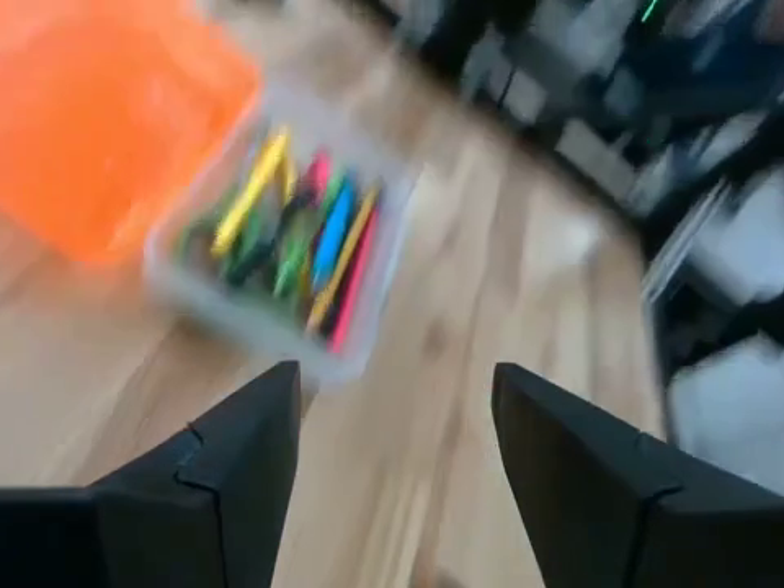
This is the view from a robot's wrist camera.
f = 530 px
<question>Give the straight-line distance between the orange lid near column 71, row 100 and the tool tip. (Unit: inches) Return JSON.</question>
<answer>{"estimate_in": 11.9}</answer>
